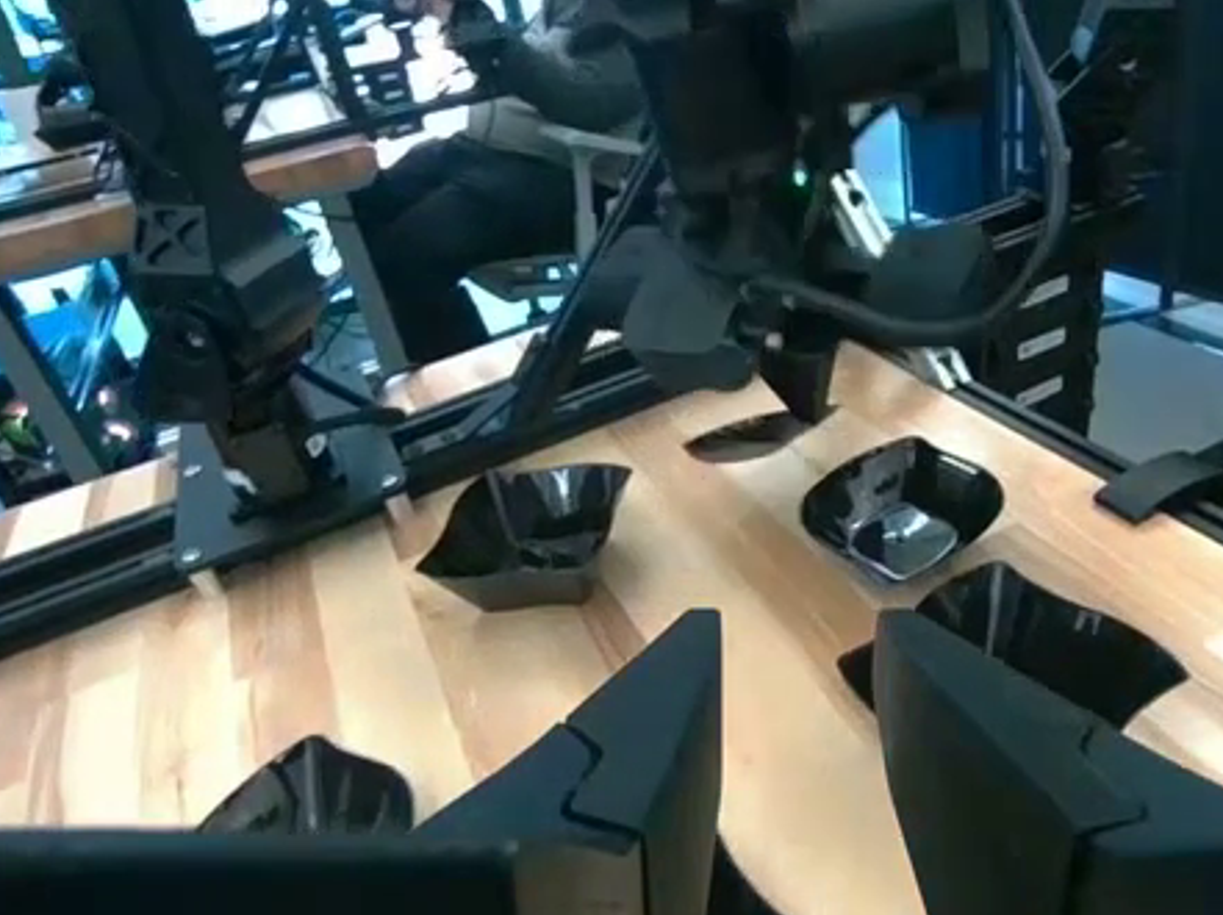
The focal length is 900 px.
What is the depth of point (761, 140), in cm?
34.3
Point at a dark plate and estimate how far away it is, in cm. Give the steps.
Pixel: (1063, 644)
Edge pixels: (951, 582), (1157, 695)
Size in the image = √((1157 − 951)² + (695 − 582)²) = 235 px
Real size ≈ 8.3 cm
Distance = focal length × real size ÷ size in the image = 900 × 8.3 ÷ 235 = 31.8 cm
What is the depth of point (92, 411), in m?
1.691
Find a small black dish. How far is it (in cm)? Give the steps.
Pixel: (528, 530)
Edge pixels: (435, 546), (609, 533)
Size in the image = √((609 − 435)² + (546 − 533)²) = 174 px
Real size ≈ 8.4 cm
Distance = focal length × real size ÷ size in the image = 900 × 8.4 ÷ 174 = 43.4 cm
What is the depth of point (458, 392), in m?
0.638
